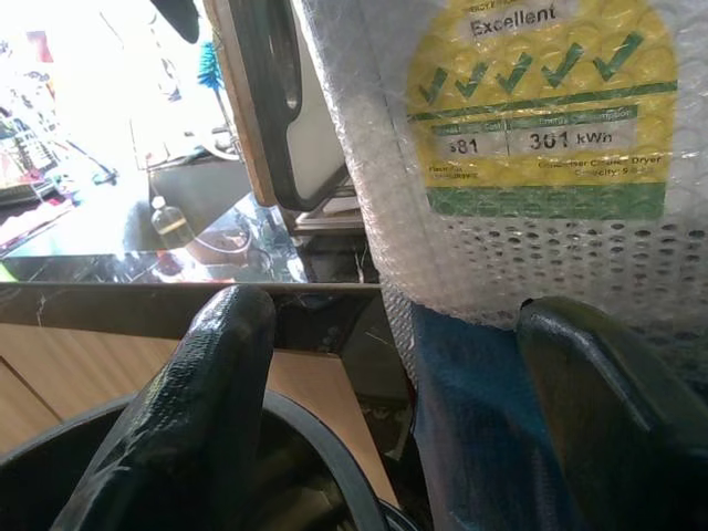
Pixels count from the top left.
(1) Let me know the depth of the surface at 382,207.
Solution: 9.0 in.
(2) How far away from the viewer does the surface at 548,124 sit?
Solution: 6.1 in.
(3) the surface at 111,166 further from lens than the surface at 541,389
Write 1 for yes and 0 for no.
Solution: 1
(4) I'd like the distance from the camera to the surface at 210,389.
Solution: 2.5 in.
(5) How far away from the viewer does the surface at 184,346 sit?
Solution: 2.9 in.
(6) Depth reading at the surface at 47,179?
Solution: 46.8 in.
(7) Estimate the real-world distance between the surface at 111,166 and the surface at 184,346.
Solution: 53.9 in.
